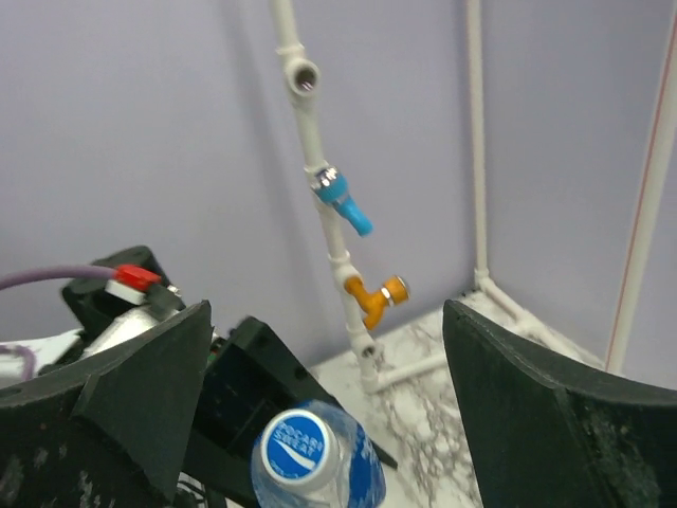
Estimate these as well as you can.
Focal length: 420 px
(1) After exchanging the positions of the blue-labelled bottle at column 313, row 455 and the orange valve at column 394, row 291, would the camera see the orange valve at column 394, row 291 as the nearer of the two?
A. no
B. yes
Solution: B
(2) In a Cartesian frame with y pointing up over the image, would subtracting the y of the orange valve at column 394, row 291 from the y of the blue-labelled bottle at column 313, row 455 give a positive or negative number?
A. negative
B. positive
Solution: A
